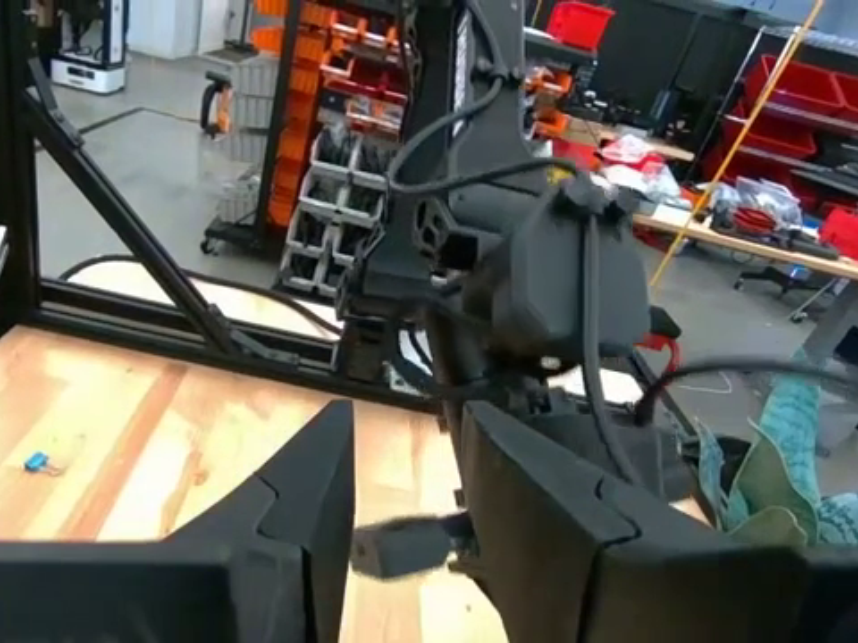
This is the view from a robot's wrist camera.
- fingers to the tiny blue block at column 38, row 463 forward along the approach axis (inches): 10.9
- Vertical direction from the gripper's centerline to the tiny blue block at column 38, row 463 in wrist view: down
